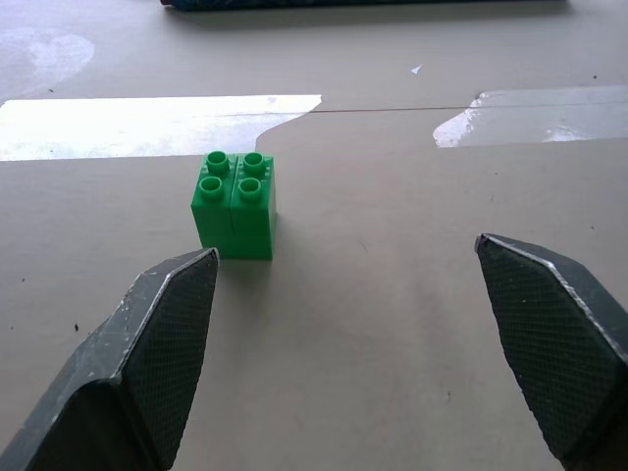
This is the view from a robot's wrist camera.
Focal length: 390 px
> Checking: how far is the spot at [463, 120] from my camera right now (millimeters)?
249
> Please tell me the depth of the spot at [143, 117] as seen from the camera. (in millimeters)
242
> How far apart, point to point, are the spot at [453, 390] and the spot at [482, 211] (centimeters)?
9.6
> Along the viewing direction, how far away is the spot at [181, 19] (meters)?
0.332
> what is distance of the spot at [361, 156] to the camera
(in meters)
0.221
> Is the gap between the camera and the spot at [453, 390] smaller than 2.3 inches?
Nope
